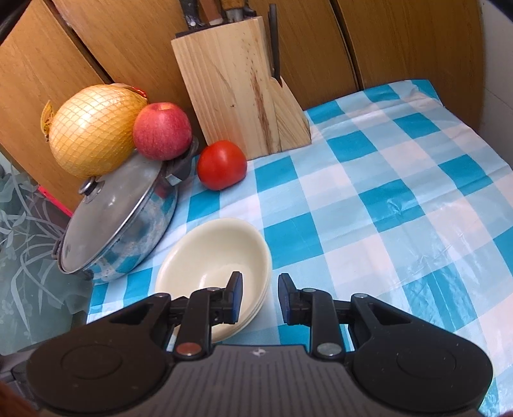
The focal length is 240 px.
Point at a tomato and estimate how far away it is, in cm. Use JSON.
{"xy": [221, 167], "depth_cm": 30.2}
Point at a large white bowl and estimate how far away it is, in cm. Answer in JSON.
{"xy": [221, 246], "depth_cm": 19.9}
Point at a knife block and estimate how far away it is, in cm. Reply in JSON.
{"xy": [239, 103], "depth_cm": 28.5}
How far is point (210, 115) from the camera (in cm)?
30.3
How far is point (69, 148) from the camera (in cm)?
23.5
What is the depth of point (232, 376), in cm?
4.7
